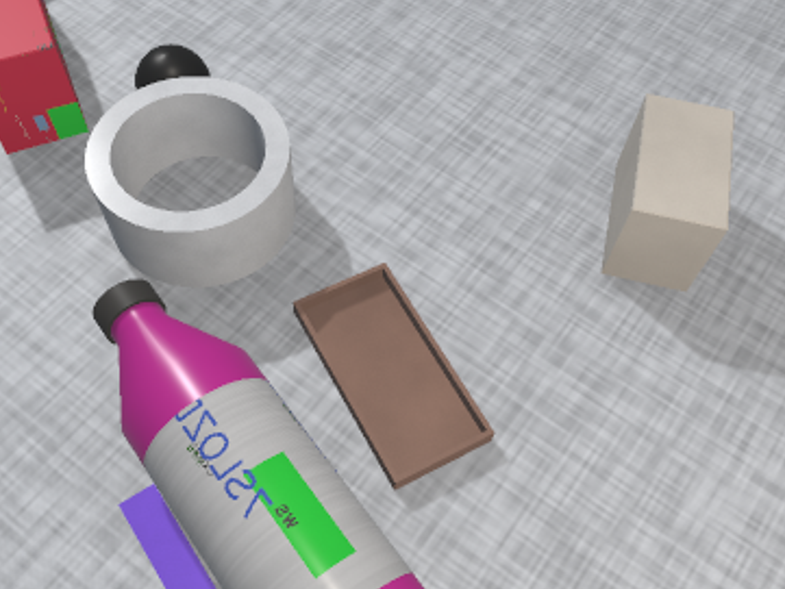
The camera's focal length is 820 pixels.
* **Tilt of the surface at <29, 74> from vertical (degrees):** 0
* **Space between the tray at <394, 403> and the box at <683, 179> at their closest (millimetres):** 102
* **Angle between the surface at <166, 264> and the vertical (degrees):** 0
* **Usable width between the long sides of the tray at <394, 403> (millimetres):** 47
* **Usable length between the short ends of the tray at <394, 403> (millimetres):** 101
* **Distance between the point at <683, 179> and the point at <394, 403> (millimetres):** 176
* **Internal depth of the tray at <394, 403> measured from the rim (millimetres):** 8
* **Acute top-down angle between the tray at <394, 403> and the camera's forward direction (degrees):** 33
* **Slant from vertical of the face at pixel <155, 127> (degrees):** 0
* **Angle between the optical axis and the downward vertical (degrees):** 32
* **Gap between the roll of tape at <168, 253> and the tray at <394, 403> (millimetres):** 33
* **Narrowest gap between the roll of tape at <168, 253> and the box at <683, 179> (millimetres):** 166
